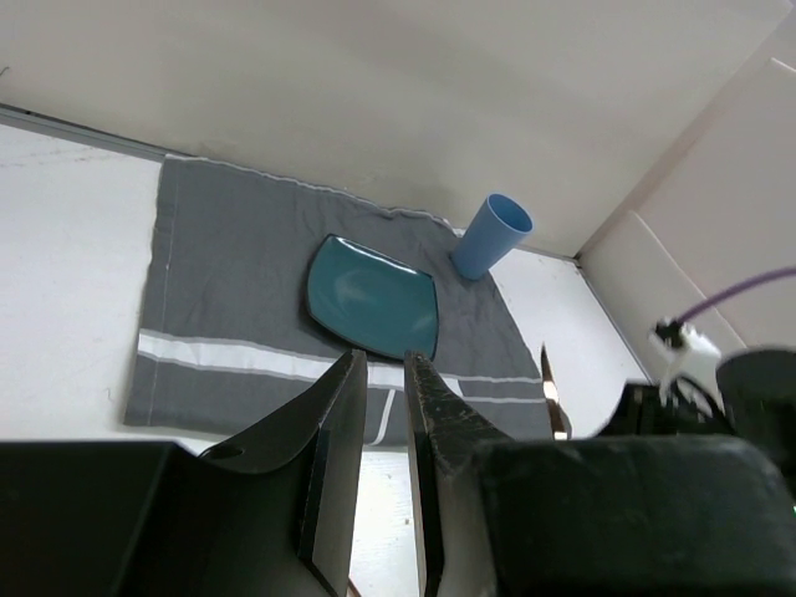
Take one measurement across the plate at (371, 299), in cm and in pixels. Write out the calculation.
Physical span ~ 18.6 cm
Edge pixels: (308, 273), (438, 330)
Span in pixels = sqrt((438 - 308)**2 + (330 - 273)**2) = 142 px
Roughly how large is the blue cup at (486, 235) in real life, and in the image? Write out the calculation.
Physical span ~ 13.6 cm
Edge pixels: (456, 266), (518, 205)
Span in pixels = sqrt((518 - 456)**2 + (266 - 205)**2) = 87 px
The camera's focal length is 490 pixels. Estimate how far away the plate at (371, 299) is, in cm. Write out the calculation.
Depth = focal length * physical span / span in pixels = 490 * 18.6 / 142 = 64.2 cm
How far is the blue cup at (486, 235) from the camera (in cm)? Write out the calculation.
Depth = focal length * physical span / span in pixels = 490 * 13.6 / 87 = 76.6 cm
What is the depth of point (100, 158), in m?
0.592
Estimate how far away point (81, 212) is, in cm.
52.5
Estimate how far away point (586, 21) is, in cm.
69.0
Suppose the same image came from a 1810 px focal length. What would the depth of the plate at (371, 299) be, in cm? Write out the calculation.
Depth = focal length * physical span / span in pixels = 1810 * 18.6 / 142 = 237.1 cm
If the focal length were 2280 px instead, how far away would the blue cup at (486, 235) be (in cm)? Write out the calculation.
Depth = focal length * physical span / span in pixels = 2280 * 13.6 / 87 = 356.4 cm
